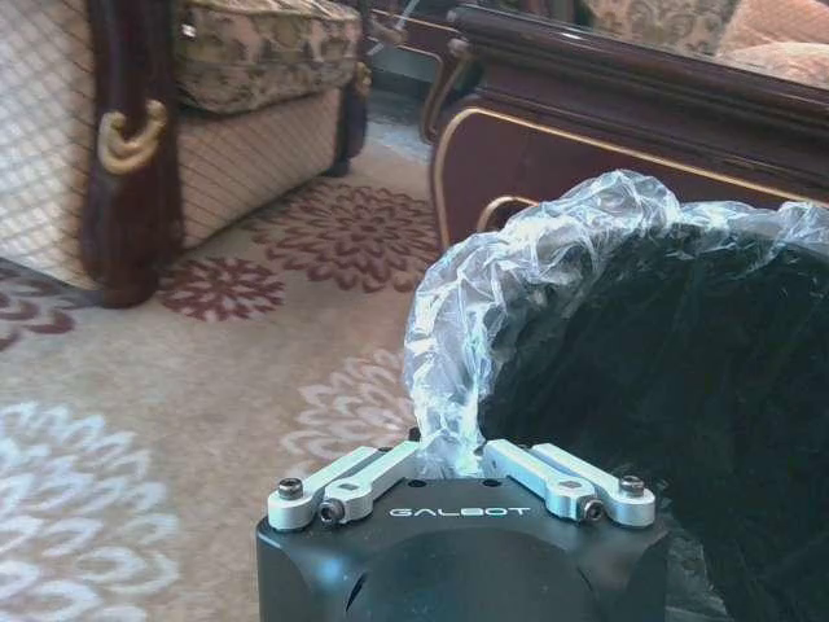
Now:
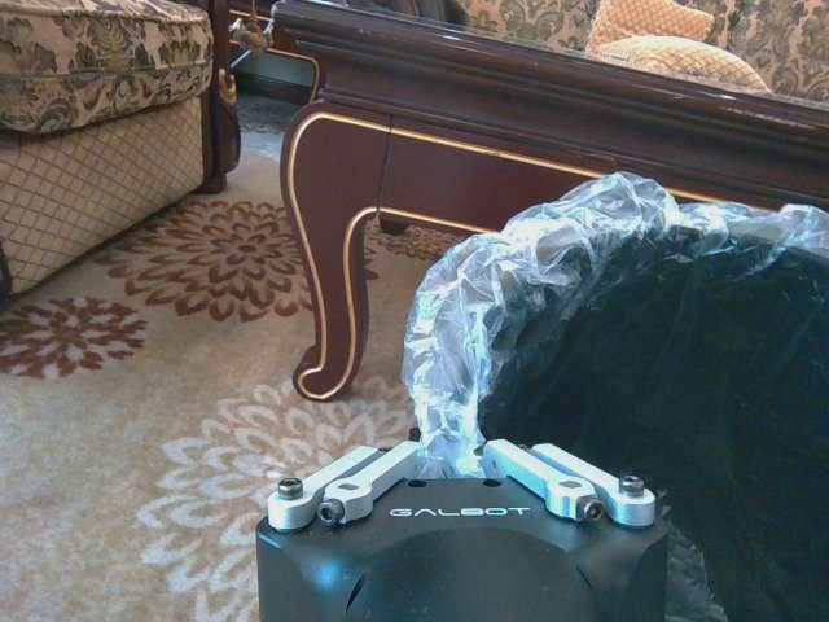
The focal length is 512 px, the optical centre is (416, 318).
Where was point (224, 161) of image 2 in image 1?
[352, 147]
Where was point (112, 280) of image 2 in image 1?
[255, 245]
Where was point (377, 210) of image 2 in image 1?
[513, 199]
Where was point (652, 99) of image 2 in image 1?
[801, 109]
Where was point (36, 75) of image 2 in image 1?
[230, 65]
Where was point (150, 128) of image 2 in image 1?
[299, 114]
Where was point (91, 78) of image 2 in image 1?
[268, 68]
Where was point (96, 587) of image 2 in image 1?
[252, 490]
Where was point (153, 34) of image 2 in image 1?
[317, 30]
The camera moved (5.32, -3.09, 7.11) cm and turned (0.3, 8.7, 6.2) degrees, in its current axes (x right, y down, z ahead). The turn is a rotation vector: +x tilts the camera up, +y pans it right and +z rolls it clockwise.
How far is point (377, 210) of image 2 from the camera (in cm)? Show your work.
Same point in image 1: (513, 199)
Lens distortion: small
Corrected for the turn = (513, 199) rotated by (-0.3, -8.7, -6.2) degrees = (421, 198)
Disparity in x = 421 - 377 = 44 px
Pixels from centre = 421 - 416 = 5 px
Depth = (focal length * move right - pixels from centre * move ahead) / disparity = (512 * 5.32 - 5 * 7.11) / 44 = (2723.84 - 35.55) / 44 = 2688.29 / 44 = 61.1 cm
